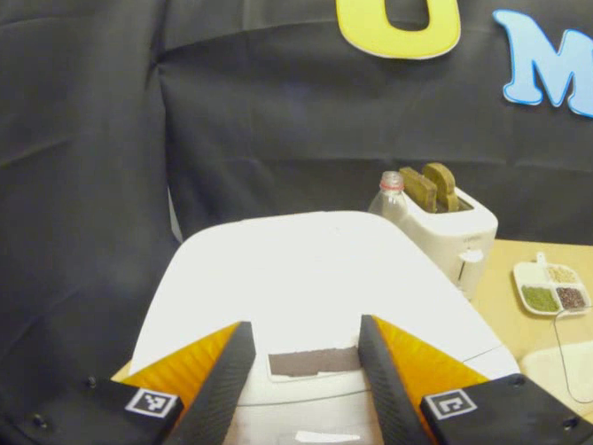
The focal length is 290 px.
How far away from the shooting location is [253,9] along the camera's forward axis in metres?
0.563

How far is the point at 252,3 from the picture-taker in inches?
21.92

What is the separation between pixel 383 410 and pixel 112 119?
84.7cm

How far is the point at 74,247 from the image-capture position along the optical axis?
21.62 inches

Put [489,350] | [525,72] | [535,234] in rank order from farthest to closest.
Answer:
[535,234], [525,72], [489,350]

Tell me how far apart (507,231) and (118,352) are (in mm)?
1217

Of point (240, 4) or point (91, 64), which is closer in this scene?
point (91, 64)

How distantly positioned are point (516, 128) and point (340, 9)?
56.1cm

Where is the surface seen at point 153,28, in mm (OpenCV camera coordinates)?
(-474, -699, 617)

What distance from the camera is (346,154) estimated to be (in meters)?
0.693

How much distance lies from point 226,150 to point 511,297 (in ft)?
2.686

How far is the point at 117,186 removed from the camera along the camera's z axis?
658 mm

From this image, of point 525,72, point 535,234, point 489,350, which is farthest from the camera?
point 535,234

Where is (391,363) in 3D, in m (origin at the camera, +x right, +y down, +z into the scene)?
(0.040, 0.070, 0.104)

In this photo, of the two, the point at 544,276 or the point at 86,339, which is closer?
the point at 544,276

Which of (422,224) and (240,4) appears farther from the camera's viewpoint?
(240,4)

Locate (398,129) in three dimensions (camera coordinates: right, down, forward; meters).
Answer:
(0.249, -0.256, 0.626)

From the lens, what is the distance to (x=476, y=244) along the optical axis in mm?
347

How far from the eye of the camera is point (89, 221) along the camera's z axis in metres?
0.589

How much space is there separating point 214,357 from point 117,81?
2.744ft

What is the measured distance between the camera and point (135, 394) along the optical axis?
0.067 m

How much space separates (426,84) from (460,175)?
0.909ft

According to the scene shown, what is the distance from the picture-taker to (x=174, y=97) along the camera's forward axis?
0.740m
